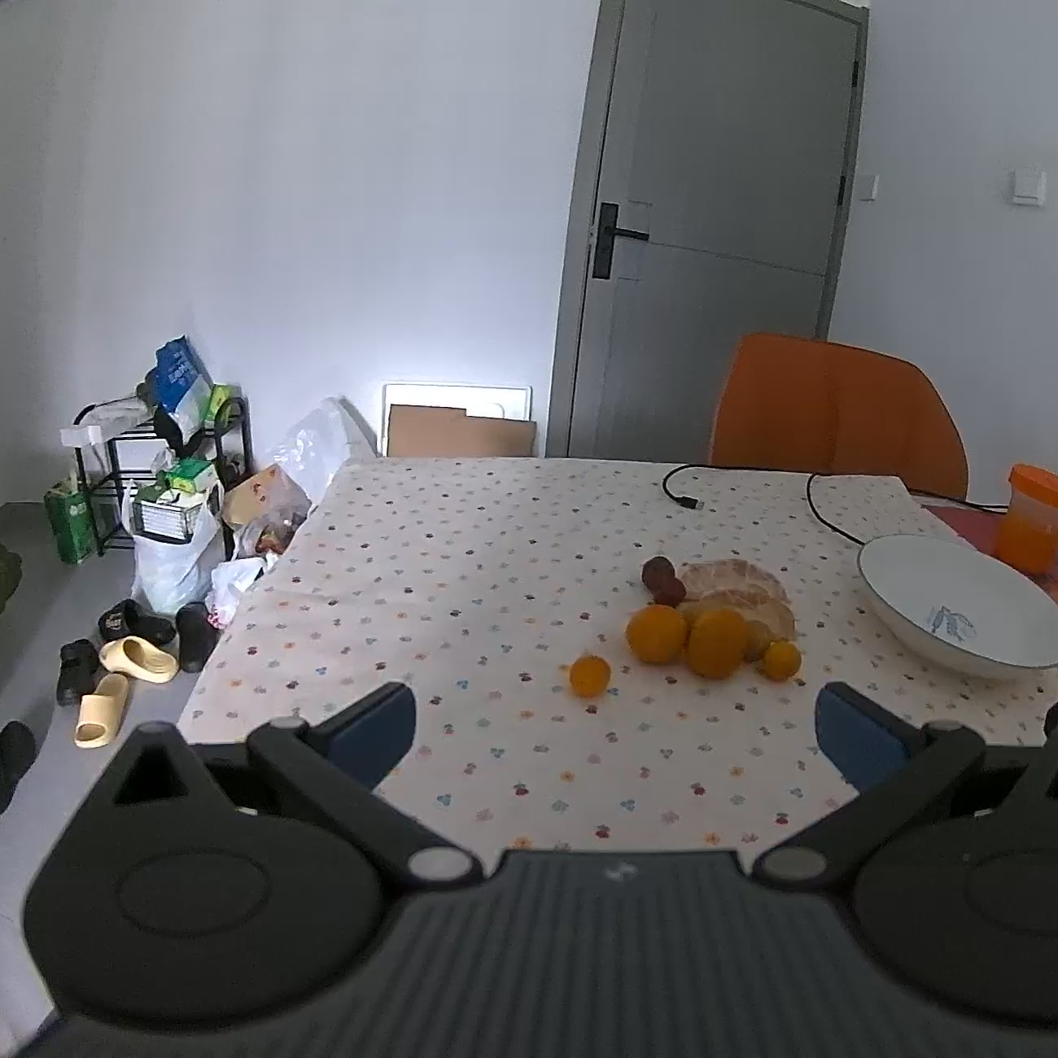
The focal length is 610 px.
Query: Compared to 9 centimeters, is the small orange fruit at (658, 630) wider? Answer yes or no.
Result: No.
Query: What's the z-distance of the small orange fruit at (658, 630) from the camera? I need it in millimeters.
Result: Maybe 373 millimeters.
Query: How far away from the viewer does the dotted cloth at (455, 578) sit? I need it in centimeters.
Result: Maybe 44.2 centimeters.
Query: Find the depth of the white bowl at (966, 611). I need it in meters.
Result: Around 0.477 meters.
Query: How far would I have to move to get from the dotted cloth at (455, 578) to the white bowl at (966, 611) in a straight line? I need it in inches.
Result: ~17.2 inches
